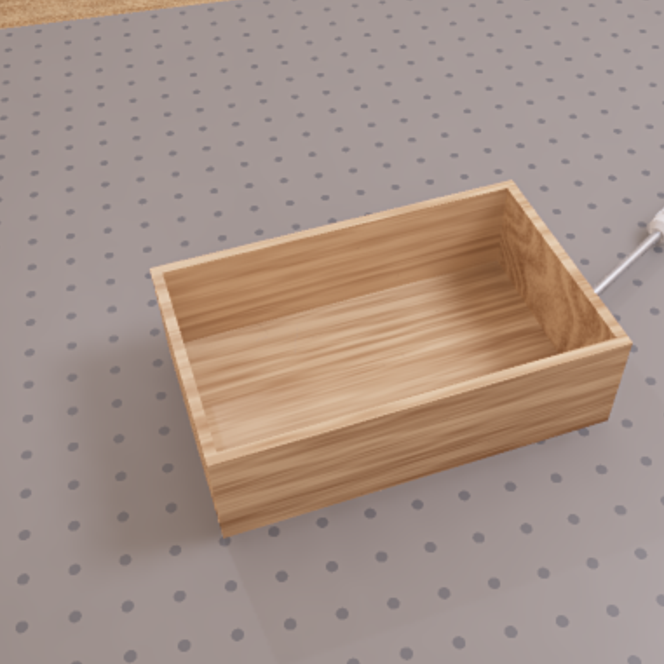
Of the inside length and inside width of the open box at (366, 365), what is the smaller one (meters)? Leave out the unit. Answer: 0.100
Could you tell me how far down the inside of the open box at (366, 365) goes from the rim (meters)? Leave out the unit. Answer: 0.048
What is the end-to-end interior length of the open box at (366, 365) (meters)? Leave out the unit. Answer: 0.166
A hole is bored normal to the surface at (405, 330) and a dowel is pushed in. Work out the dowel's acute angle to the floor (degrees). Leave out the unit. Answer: 90
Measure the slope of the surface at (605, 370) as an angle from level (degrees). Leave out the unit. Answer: 90
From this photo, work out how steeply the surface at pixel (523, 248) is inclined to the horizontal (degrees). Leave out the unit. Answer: 90
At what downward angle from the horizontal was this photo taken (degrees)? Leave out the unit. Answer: 48
